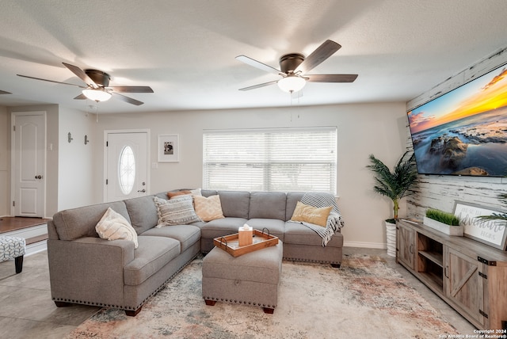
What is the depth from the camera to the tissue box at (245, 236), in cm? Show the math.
Opposite edges: (245, 223), (246, 245)
True span across the line of sight ≈ 23.3 cm
Span in pixels = √((246 − 245)² + (245 − 223)²) = 22 px
Focal length ≈ 220 px
Distance = focal length × true span ÷ span in pixels = 220 × 23.3 ÷ 22 = 233.0 cm
